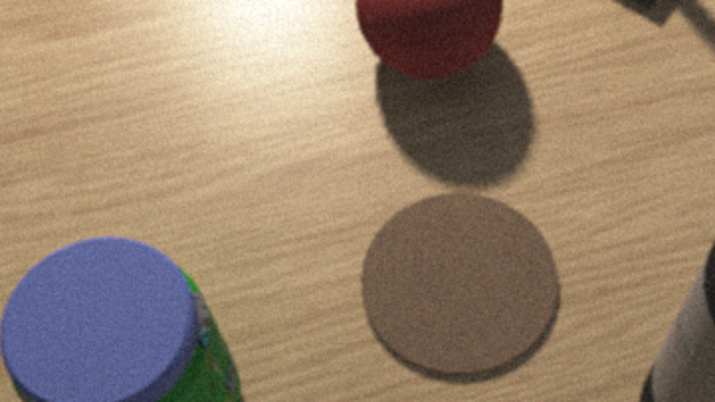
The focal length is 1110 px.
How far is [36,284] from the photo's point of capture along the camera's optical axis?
464 mm

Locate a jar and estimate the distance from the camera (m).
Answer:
(121, 359), 0.446 m

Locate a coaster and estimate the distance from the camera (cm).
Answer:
(458, 284), 56.1 cm

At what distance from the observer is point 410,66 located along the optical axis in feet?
1.933

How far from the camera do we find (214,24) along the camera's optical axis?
653 millimetres

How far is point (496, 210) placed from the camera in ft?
1.900

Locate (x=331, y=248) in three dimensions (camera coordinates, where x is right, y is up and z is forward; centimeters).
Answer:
(-1.3, -2.5, 58.0)

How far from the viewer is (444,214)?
1.903 ft

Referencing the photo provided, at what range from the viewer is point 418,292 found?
56.0cm

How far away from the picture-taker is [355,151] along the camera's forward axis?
0.607 metres

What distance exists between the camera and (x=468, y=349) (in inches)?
21.40
